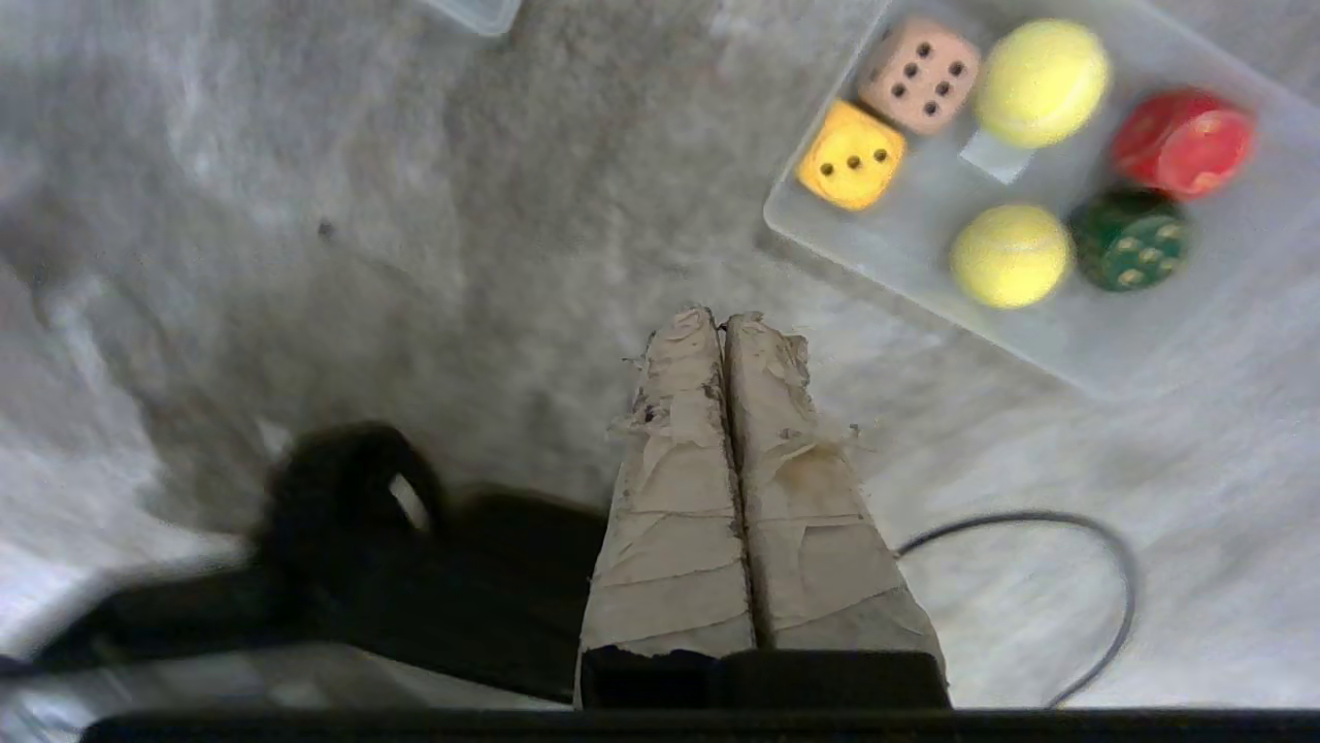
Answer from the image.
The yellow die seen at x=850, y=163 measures 1.9 inches across.
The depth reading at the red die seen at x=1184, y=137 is 14.0 inches.
